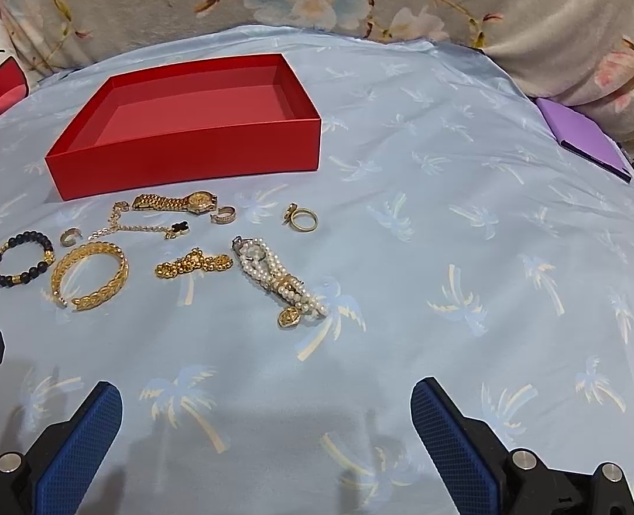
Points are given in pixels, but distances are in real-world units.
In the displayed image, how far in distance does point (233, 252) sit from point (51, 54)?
0.71m

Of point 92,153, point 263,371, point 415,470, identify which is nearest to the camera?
point 415,470

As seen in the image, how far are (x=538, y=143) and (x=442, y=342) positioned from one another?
16.32 inches

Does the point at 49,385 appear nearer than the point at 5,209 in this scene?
Yes

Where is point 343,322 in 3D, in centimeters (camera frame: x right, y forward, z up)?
(1.6, 20.6, -3.7)

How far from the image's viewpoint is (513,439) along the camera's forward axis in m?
0.16

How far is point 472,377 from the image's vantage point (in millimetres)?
184

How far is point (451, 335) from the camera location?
0.20 meters

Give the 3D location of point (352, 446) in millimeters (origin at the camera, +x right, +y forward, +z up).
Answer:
(19, 155, -88)

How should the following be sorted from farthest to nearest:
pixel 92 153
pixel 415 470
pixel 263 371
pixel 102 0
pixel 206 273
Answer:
pixel 102 0 → pixel 92 153 → pixel 206 273 → pixel 263 371 → pixel 415 470

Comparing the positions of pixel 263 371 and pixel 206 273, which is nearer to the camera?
pixel 263 371

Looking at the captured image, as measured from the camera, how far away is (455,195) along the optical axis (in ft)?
1.01

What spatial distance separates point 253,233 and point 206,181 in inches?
3.16

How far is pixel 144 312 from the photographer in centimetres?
19.8

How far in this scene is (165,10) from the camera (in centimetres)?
51.7

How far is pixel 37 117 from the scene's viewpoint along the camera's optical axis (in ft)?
1.40

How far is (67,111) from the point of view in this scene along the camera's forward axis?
1.419 ft

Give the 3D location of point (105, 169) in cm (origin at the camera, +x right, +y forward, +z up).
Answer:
(-17.6, 26.3, 7.9)

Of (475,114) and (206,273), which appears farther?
(475,114)

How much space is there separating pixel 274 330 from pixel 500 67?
0.69 m

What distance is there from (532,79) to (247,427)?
768 millimetres

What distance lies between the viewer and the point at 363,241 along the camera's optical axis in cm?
25.4

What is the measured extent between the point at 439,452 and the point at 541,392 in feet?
0.45
